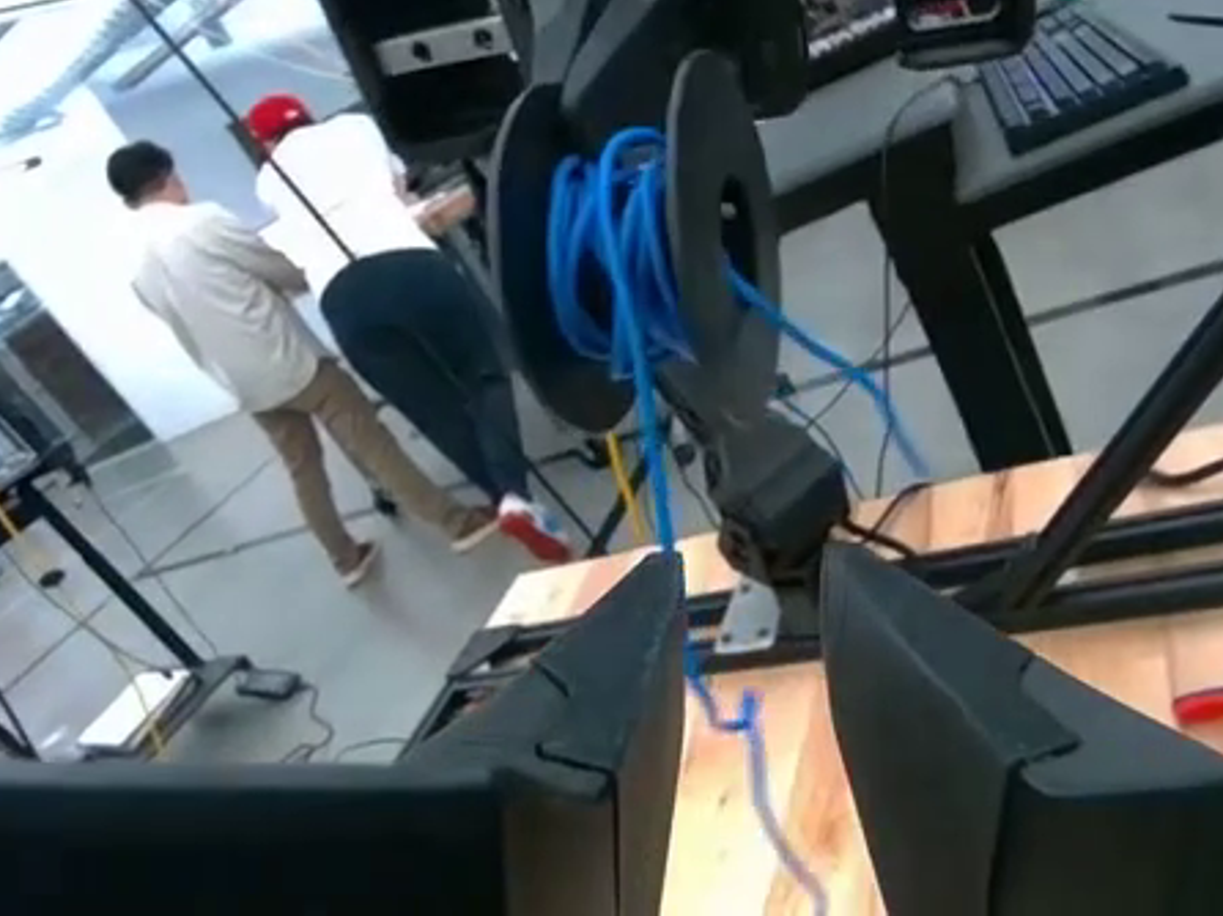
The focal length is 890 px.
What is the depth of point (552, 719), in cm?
6.3
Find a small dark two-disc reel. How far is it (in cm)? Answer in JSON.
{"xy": [571, 385], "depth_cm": 16.4}
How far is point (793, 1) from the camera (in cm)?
21.0
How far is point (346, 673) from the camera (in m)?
2.666
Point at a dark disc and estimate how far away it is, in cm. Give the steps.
Position in the image: (706, 135)
Opposite edges: (721, 421), (725, 59)
Size in the image = sqrt((725 - 721)^2 + (421 - 59)^2) = 362 px
Actual size ≈ 6.6 cm
Depth = focal length * actual size / size in the image = 890 * 6.6 / 362 = 16.2 cm
